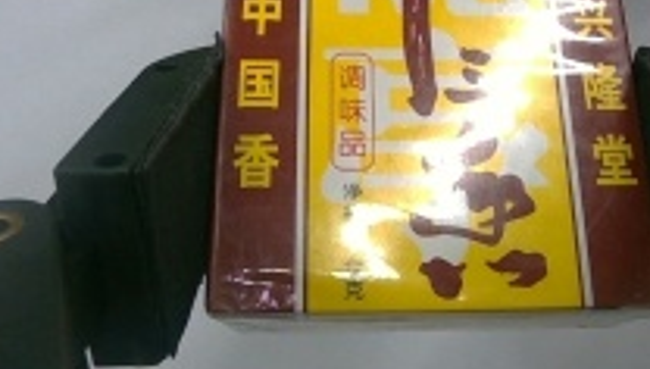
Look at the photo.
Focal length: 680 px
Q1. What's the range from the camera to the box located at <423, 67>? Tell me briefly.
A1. Estimated at 84 mm.

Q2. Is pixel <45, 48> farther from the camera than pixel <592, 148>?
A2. Yes.

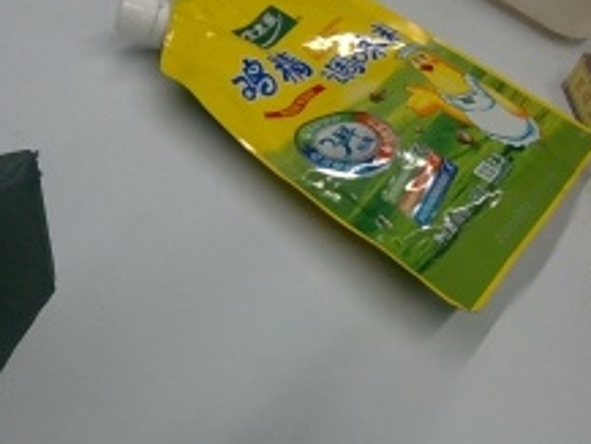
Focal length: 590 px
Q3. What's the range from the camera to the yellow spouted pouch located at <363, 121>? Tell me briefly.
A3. Estimated at 247 mm.

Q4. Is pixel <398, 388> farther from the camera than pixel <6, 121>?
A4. No.

